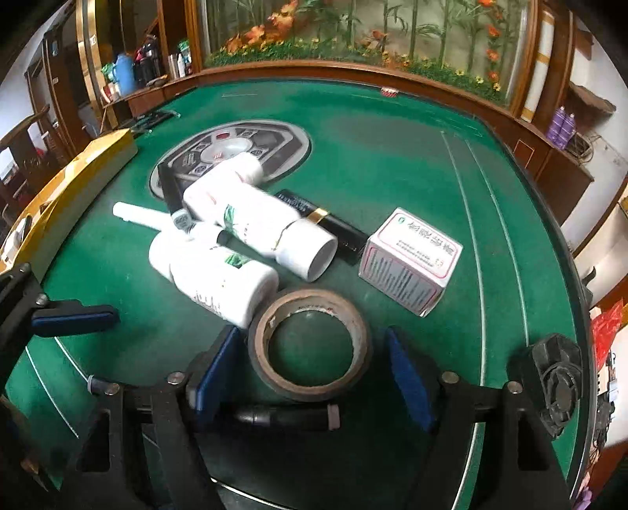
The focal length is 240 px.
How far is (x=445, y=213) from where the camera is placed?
0.604 ft

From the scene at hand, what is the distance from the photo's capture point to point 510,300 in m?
0.133

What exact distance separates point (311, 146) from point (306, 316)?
7.74 inches

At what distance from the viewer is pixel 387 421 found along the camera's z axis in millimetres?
95

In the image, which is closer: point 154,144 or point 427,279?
point 427,279

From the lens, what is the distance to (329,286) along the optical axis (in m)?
0.140

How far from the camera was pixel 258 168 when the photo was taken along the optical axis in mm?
172

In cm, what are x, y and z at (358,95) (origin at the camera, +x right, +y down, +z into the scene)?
(9.2, -34.2, 39.6)

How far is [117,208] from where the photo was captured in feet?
0.556

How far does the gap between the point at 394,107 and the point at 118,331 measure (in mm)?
501

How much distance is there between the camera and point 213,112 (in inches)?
13.40

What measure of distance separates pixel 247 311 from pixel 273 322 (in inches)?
0.74

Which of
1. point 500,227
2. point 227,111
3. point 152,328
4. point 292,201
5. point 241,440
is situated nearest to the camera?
point 241,440

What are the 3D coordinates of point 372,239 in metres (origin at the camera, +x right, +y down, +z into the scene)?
(0.029, -0.012, 0.117)

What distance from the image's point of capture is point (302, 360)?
11.5 cm

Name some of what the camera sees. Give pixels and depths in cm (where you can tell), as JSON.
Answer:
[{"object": "yellow-rimmed tray", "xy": [59, 196]}, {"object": "wooden rail", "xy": [353, 75], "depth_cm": 86.8}, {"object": "round grey panel", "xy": [236, 151]}, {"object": "black tube", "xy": [326, 224]}, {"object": "white box", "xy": [410, 261], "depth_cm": 10.9}, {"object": "brown tape roll", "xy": [310, 345], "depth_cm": 11.9}]

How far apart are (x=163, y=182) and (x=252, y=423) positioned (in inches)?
7.88

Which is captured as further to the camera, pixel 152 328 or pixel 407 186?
pixel 407 186
